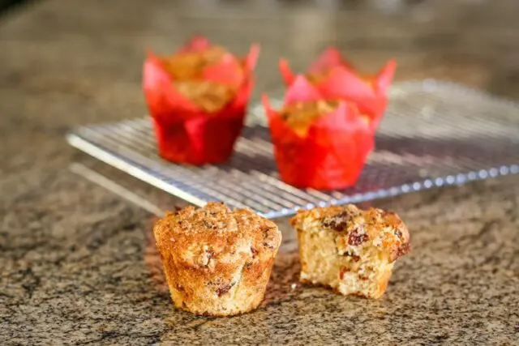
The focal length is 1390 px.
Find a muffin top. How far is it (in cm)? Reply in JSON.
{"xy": [215, 236], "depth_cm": 74.2}
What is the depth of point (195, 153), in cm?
97.6
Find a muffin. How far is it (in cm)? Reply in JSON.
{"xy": [198, 100], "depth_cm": 97.3}
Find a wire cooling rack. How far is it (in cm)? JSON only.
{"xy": [395, 164], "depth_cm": 97.3}
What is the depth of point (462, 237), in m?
0.865
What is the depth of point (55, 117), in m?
1.132
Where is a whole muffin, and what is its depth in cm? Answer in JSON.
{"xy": [216, 258], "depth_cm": 73.5}
